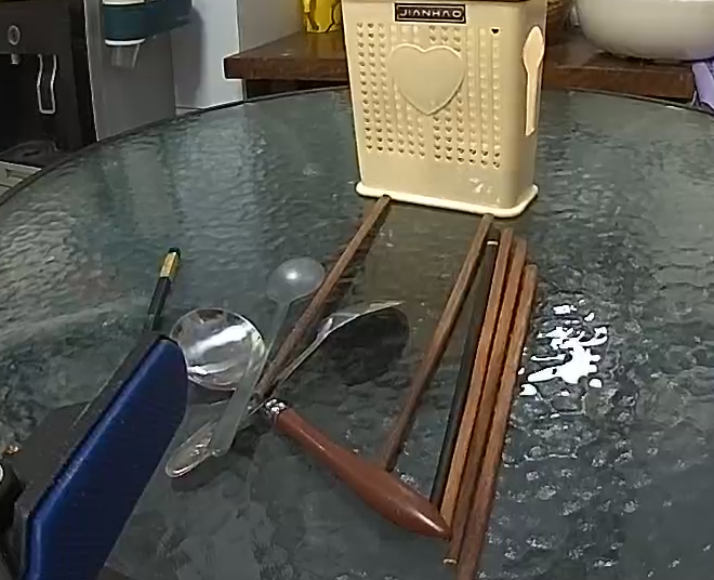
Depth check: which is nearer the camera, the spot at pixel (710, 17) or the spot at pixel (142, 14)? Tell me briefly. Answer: The spot at pixel (710, 17) is closer to the camera.
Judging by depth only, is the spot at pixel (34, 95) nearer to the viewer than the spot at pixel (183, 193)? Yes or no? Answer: No.
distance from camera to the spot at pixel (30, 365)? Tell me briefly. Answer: Approximately 33.7 cm.
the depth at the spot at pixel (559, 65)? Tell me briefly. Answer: 93.2 cm, roughly.
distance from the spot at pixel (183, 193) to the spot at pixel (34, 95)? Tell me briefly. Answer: 75.6 cm or so.
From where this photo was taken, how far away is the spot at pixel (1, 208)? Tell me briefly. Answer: 53.3 cm, roughly.
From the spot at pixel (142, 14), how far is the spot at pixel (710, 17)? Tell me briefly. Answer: Roughly 90.7 cm in a straight line.
